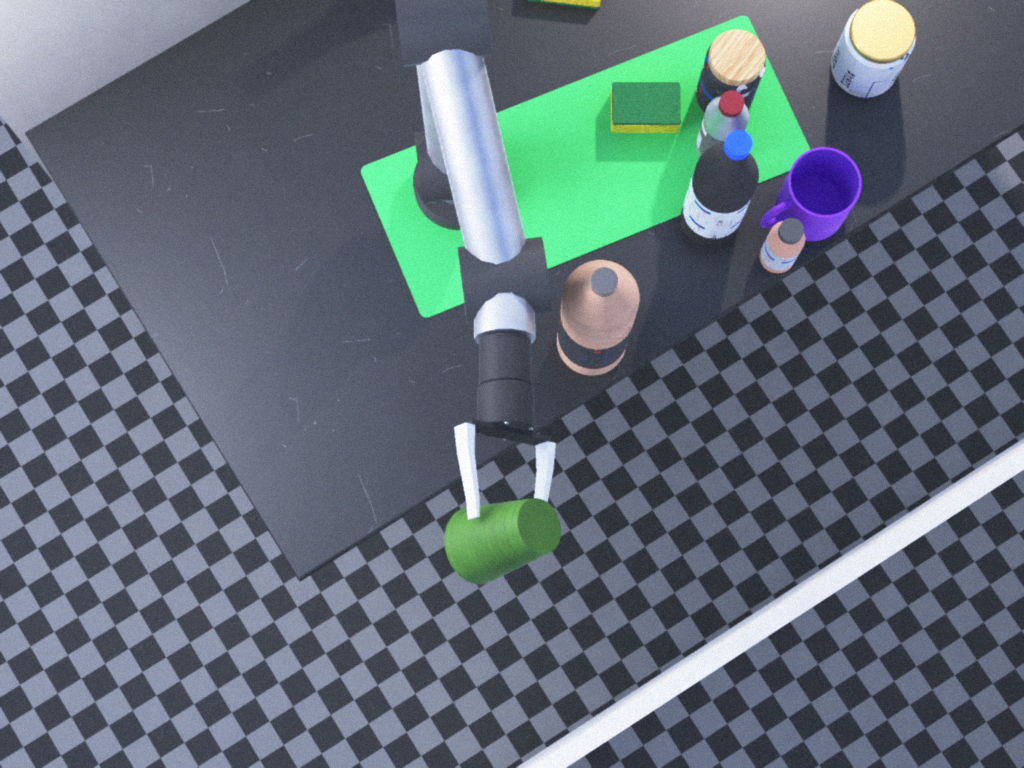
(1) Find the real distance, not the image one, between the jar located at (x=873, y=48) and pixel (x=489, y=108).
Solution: Roughly 56 cm
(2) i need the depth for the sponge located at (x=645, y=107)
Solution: Roughly 236 cm
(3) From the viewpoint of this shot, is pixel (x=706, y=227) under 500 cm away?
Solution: Yes
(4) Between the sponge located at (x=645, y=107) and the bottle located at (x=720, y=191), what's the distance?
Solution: Roughly 25 cm
